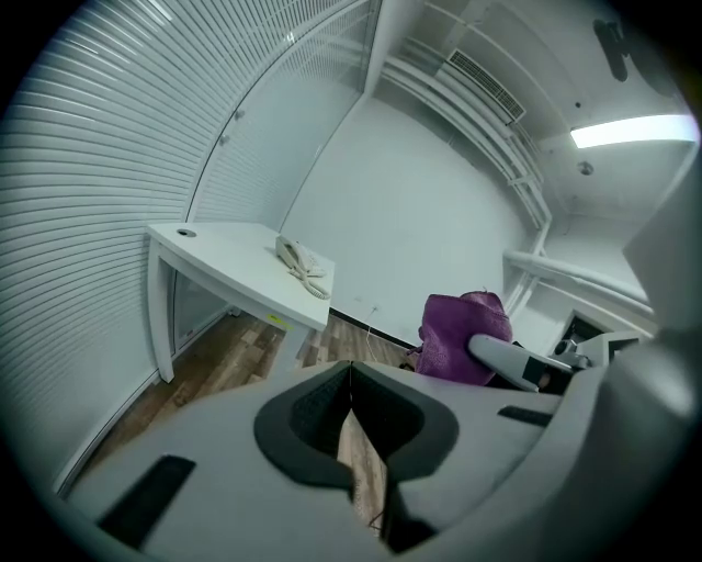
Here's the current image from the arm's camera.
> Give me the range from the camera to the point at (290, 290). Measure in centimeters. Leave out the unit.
46.4
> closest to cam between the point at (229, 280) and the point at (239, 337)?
point at (229, 280)
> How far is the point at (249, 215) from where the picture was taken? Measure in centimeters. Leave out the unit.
92.4
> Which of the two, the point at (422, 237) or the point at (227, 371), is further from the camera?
point at (422, 237)
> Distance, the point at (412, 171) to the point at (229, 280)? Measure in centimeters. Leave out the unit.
201.6
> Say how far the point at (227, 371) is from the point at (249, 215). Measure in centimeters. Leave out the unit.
100.4
